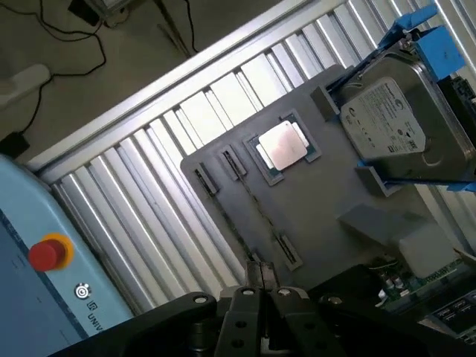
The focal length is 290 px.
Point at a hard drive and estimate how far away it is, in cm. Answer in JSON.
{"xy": [390, 126], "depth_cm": 22.5}
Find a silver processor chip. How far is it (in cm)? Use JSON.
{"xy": [282, 145], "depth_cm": 30.4}
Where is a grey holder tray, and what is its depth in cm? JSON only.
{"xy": [319, 200], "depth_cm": 31.8}
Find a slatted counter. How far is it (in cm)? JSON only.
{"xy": [148, 200], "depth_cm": 33.8}
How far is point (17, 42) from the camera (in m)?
1.235
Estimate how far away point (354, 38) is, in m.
0.320
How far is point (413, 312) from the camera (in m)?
0.313
